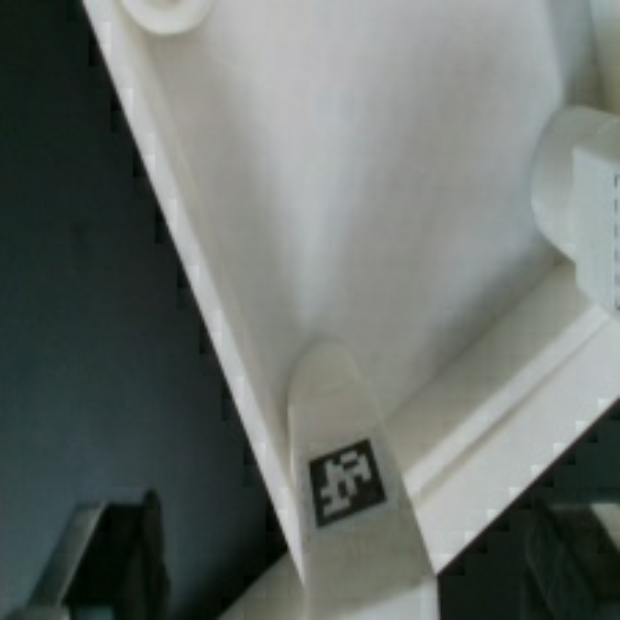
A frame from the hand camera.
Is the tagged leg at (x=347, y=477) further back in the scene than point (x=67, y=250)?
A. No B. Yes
A. No
